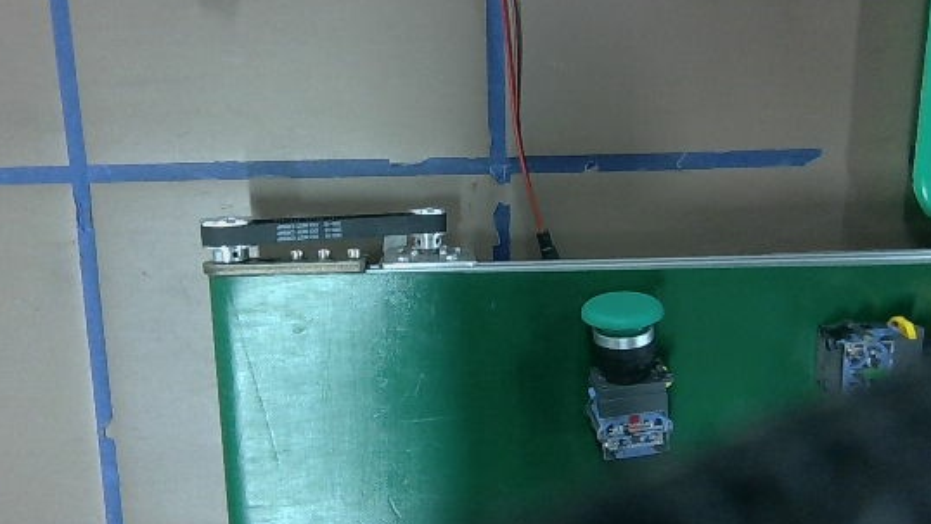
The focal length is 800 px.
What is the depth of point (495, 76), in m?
0.45
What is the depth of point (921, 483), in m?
0.28
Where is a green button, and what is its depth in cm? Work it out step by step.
Location: (613, 313)
Edges: (582, 312), (663, 312)
Span in the image = 663 - 582 = 81 px
Real span ~ 4.0 cm
Depth = focal length * real span / span in the image = 800 * 4.0 / 81 = 39.5 cm
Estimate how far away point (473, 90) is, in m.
0.45
